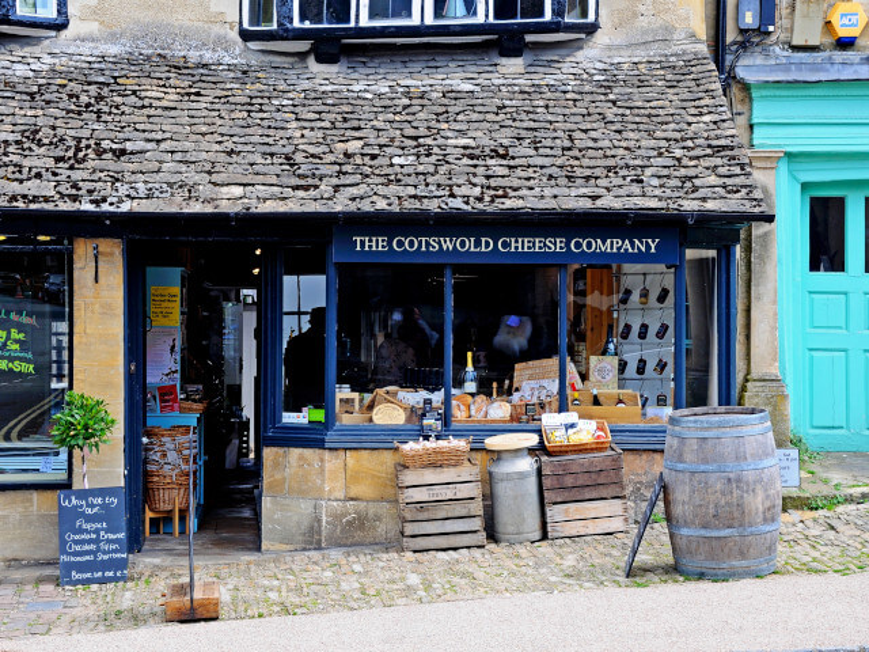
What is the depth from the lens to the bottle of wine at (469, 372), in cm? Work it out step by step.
Opposite edges: (470, 350), (469, 394)
Real size across the line of sight: about 38.8 cm
Size in pixels = sqrt((470 - 469)^2 + (394 - 350)^2) = 44 px
Focal length: about 1060 px
Distance = focal length * real size / size in pixels = 1060 * 38.8 / 44 = 934.7 cm
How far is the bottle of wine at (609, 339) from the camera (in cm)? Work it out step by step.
Opposite edges: (609, 323), (609, 356)
Real size across the line of sight: about 29.3 cm
Size in pixels = 356 - 323 = 33 px
Distance = focal length * real size / size in pixels = 1060 * 29.3 / 33 = 941.2 cm
